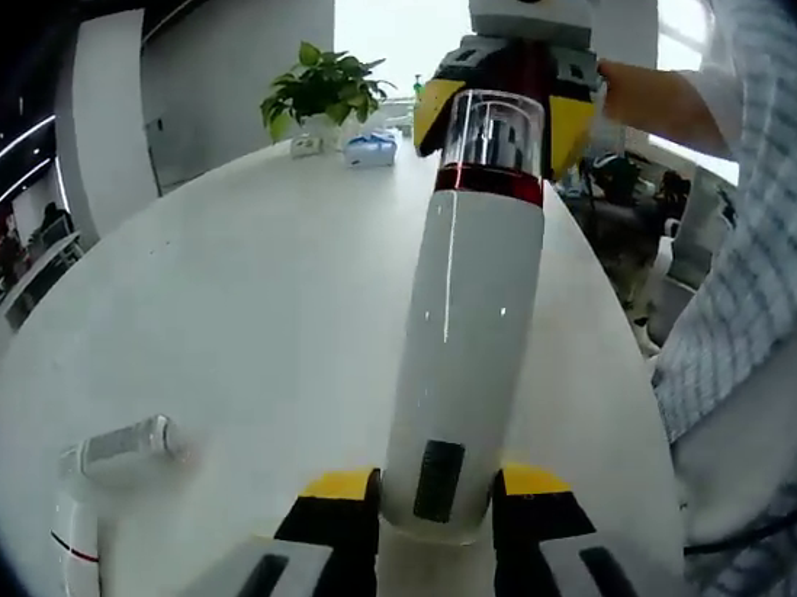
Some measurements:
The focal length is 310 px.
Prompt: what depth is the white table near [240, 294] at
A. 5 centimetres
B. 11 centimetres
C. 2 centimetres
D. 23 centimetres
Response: D.

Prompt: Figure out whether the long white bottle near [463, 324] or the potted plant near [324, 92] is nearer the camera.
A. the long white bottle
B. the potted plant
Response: A.

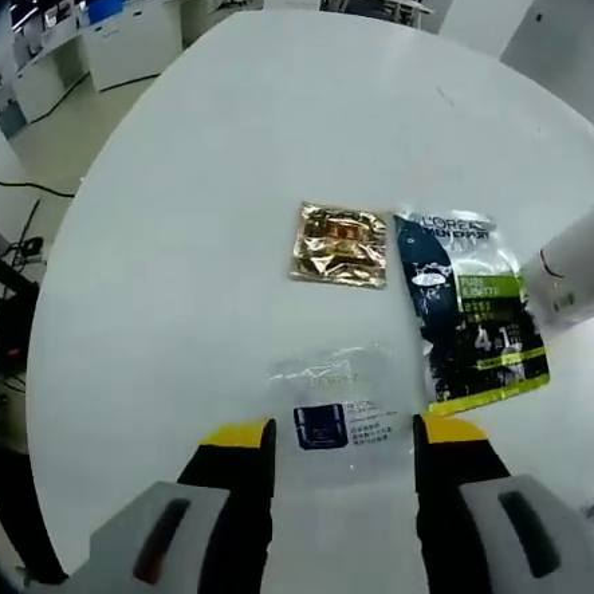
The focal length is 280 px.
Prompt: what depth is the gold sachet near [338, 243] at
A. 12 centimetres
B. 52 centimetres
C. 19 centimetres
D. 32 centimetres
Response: C.

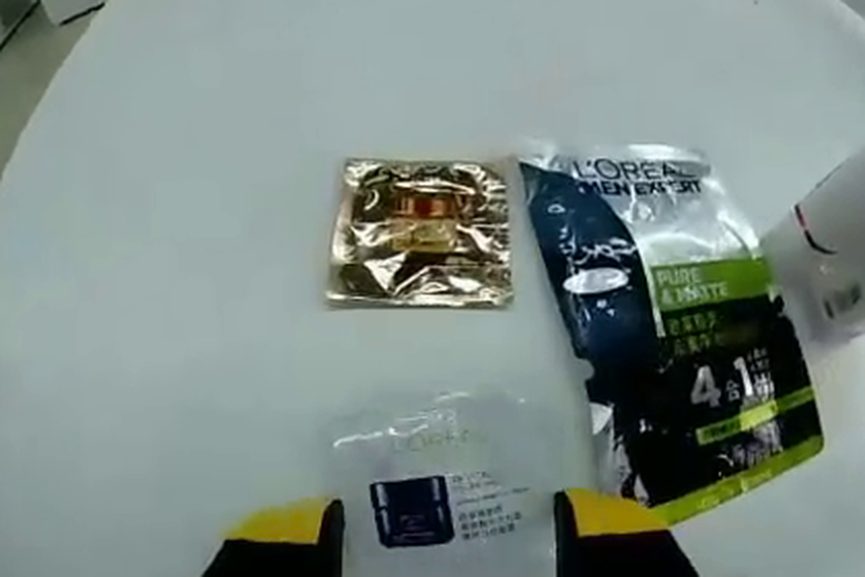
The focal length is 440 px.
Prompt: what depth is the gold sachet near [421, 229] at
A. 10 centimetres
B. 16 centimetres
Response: B.

